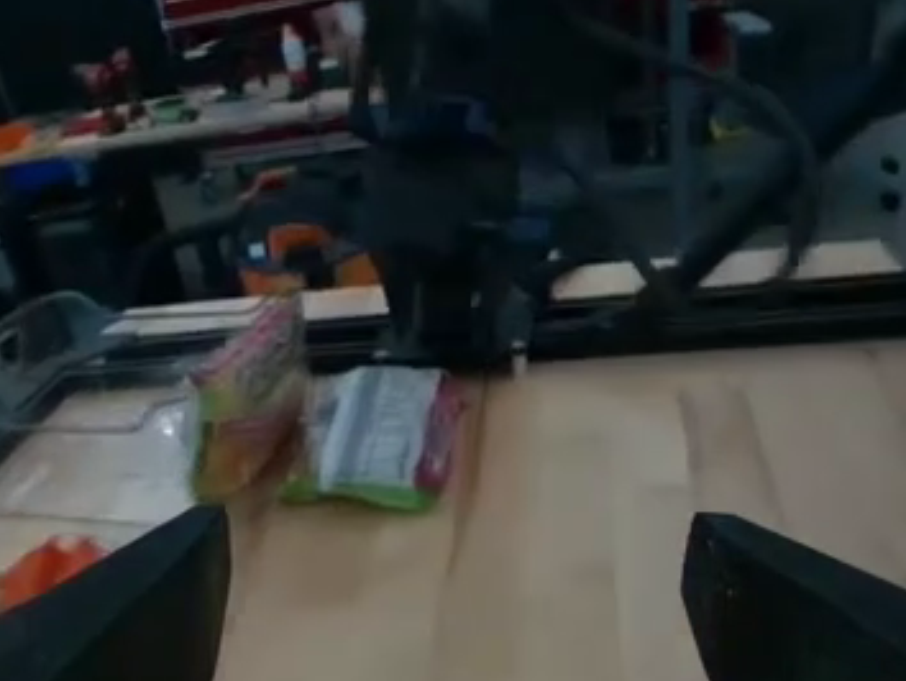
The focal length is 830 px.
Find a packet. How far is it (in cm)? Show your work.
Pixel: (380, 410)
Opposite edges: (305, 430), (453, 443)
Span in the image = √((453 - 305)² + (443 - 430)²) = 149 px
Actual span ≈ 10.2 cm
Depth = focal length × actual span / span in the image = 830 × 10.2 / 149 = 56.8 cm
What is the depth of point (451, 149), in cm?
42.1
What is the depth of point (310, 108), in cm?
275.6
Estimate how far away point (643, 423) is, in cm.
56.4
